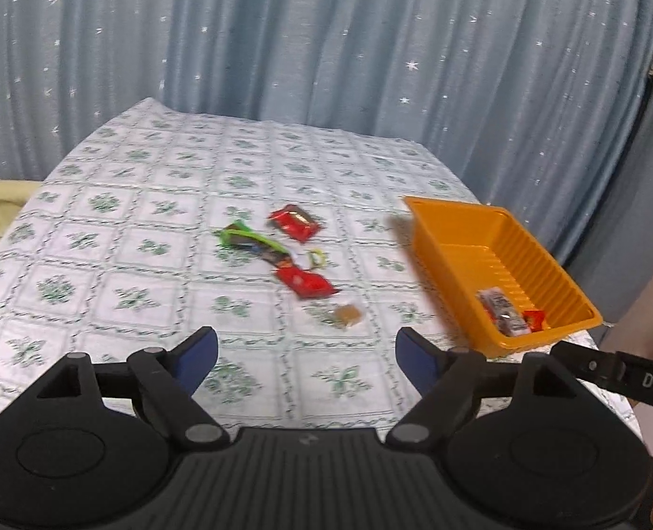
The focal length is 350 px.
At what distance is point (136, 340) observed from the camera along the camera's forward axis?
290 mm

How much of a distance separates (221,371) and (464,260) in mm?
393

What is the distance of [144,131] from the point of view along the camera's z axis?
63.5 cm

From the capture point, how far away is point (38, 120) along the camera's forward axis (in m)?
0.690

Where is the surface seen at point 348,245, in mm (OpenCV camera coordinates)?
(29, -26, 482)

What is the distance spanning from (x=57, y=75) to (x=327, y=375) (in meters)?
0.964

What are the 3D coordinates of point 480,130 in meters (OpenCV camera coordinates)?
(0.510, -0.433, 1.021)

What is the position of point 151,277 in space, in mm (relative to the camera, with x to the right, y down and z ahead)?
(-191, 15, 355)

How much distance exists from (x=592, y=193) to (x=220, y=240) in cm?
143.5

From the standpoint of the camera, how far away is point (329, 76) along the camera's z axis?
0.815 m

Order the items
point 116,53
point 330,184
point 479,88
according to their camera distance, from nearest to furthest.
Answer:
point 330,184
point 116,53
point 479,88

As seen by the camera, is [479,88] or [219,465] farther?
[479,88]

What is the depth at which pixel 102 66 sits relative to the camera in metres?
0.670

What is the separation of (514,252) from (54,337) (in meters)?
0.623

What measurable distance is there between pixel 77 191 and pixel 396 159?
658 millimetres

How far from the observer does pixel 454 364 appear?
9.5 centimetres

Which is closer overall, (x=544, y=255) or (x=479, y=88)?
(x=544, y=255)

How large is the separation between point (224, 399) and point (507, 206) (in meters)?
1.353

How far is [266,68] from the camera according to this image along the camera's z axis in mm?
780

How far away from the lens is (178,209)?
0.460 metres

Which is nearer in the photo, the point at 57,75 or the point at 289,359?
the point at 289,359

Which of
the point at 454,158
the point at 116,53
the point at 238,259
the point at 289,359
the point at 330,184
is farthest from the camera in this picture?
the point at 454,158

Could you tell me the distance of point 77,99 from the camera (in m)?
0.702
